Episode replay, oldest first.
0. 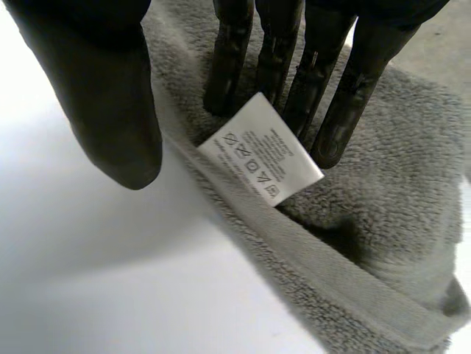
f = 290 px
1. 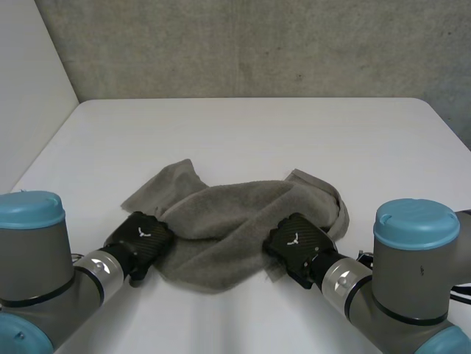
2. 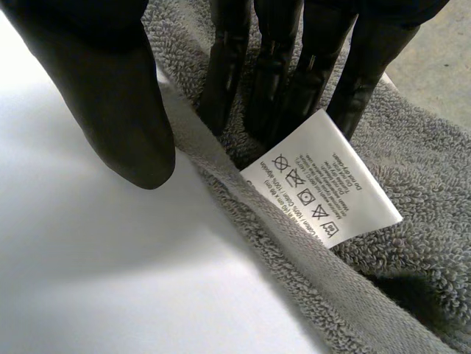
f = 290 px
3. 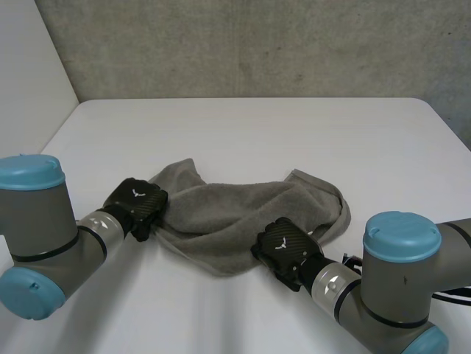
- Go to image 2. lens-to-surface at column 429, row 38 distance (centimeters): 65.3
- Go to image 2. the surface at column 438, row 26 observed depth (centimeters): 64.3
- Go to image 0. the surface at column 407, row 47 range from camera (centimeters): 66.6
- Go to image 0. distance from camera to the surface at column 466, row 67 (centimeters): 58.1
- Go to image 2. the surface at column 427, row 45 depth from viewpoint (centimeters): 65.6
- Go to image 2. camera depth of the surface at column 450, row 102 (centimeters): 60.7
